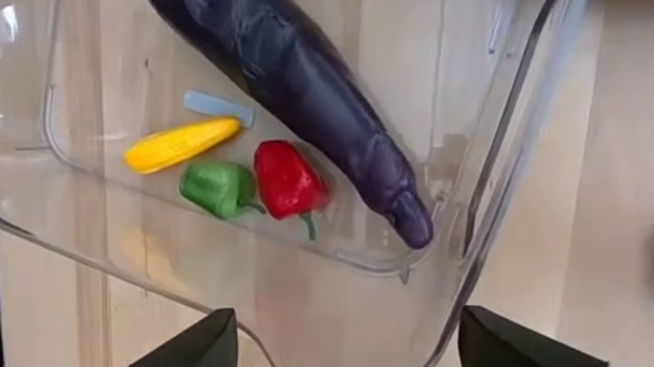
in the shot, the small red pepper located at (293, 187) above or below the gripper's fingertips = above
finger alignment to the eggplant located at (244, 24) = left 32 mm; up 74 mm
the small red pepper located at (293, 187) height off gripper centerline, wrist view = up 7 mm
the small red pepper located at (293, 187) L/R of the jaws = left
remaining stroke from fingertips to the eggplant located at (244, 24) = 115 mm
